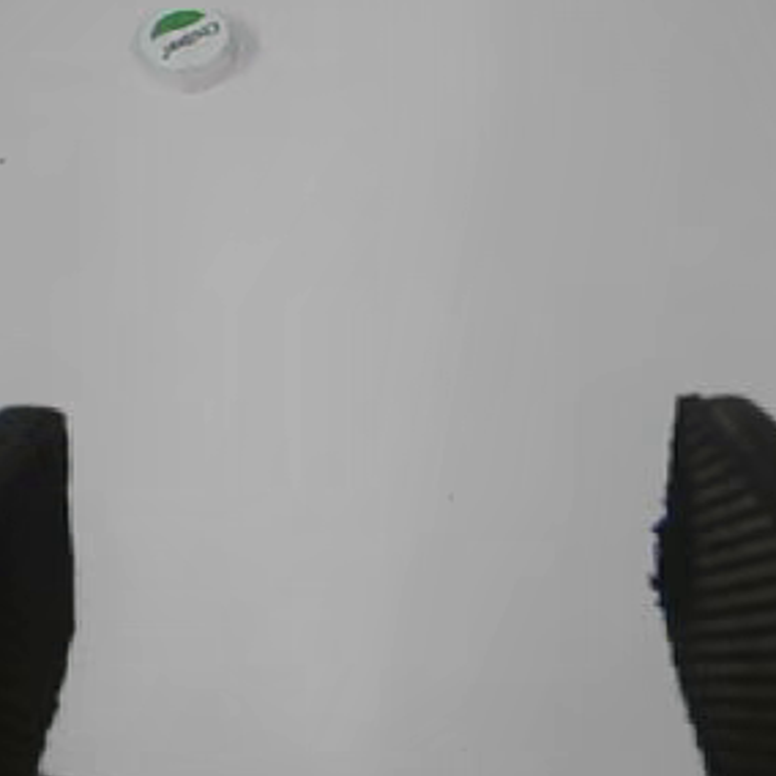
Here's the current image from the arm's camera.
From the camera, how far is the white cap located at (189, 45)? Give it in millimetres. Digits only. 465
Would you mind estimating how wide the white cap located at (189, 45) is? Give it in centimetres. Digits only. 3.4
